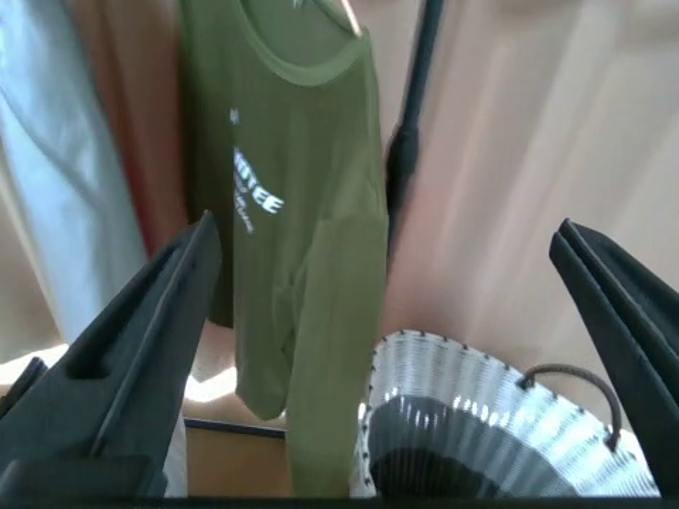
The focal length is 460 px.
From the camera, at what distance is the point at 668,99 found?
606 mm

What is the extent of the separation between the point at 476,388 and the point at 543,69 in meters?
0.511

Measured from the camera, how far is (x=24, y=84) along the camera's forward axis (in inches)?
11.93

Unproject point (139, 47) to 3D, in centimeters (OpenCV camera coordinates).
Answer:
(-23.5, -24.4, 54.8)

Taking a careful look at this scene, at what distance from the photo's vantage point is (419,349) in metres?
0.802

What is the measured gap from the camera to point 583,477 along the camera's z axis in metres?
0.688

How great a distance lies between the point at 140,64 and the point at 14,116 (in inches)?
11.30

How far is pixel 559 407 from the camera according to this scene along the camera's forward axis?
0.701 m

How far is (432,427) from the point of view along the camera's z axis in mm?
892

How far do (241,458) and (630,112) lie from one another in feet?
3.179

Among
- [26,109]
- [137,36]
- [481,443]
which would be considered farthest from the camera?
[481,443]

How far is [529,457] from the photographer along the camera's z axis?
2.537 feet

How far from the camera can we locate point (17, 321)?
3.414 ft

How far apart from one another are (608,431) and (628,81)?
0.492 metres

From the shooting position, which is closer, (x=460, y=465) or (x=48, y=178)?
(x=48, y=178)

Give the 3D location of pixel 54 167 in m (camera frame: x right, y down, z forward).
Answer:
(-0.202, -0.062, 0.333)

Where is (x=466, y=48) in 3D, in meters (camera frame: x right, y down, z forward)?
(0.167, -0.270, 0.598)

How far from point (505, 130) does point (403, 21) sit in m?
0.226

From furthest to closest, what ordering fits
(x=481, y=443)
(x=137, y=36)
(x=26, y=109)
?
(x=481, y=443) → (x=137, y=36) → (x=26, y=109)

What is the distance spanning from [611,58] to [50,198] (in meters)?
0.657

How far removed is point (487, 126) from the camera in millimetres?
672

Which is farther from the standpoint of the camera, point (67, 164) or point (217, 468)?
point (217, 468)
